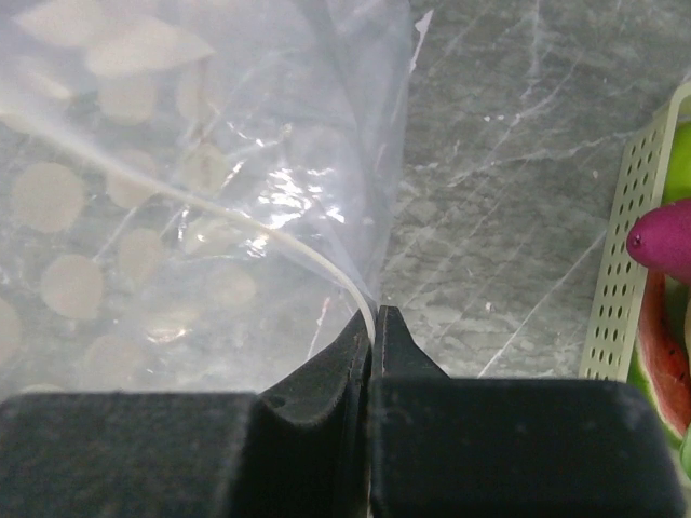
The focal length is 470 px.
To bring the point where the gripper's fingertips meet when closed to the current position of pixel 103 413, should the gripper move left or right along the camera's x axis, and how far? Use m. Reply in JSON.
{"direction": "left", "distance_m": 0.028}

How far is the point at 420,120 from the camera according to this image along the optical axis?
1.183 ft

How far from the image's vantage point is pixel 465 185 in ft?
1.16

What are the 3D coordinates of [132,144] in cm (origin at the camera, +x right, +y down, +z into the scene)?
(-16.7, -9.1, 38.9)

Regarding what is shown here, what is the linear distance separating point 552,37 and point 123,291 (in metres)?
0.39

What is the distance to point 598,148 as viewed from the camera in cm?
34.1

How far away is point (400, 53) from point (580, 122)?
0.495 ft

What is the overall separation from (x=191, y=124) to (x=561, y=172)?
29.2 centimetres

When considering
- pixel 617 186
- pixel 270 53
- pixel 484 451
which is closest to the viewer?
pixel 484 451

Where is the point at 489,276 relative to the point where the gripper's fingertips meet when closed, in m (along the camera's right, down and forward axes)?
(0.098, -0.004, 0.197)

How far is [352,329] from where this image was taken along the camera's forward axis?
4.65 inches

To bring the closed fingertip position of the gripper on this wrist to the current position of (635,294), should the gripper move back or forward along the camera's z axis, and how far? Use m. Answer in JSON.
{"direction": "forward", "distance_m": 0.108}

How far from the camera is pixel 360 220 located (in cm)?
36.0

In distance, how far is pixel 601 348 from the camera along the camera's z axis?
296mm

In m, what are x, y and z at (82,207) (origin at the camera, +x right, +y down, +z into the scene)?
(-0.205, -0.040, 0.391)

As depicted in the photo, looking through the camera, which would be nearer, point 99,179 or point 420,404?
point 420,404

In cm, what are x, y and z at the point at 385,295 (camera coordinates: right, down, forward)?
(3.2, 2.7, 35.5)

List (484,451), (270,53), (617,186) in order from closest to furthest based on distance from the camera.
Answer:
(484,451) → (617,186) → (270,53)

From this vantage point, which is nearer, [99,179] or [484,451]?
[484,451]

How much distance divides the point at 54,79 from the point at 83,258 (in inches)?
5.77

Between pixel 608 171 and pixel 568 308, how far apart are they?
0.11 metres

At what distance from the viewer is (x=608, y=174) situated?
1.113 feet

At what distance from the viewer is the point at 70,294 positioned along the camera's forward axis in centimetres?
38.7

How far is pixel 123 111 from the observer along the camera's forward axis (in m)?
0.39

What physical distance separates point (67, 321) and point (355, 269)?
227 mm

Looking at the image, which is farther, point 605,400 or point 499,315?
point 499,315

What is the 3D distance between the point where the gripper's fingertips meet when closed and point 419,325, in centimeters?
20.9
